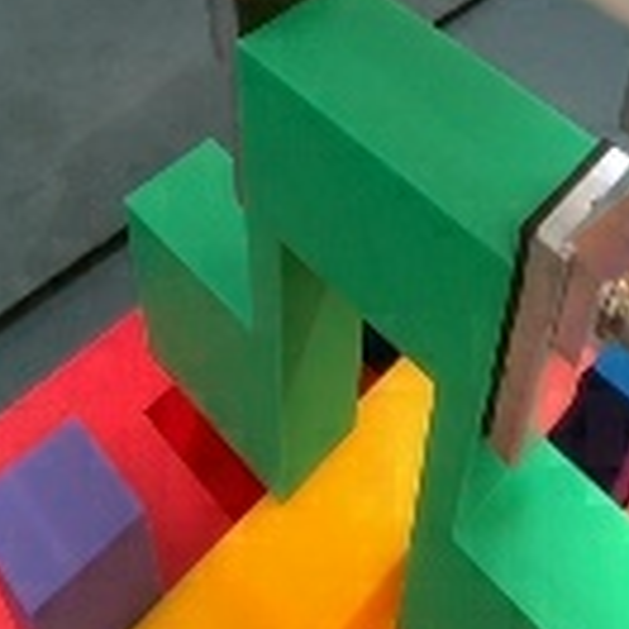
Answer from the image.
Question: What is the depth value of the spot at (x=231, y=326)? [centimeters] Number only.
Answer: 18.2

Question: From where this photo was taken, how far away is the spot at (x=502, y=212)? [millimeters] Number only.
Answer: 114

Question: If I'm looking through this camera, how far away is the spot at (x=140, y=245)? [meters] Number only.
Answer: 0.204

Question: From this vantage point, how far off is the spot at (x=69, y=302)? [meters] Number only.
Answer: 0.362

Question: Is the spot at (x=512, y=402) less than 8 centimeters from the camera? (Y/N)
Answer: N

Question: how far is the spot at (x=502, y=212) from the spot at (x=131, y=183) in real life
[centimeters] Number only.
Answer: 29.8

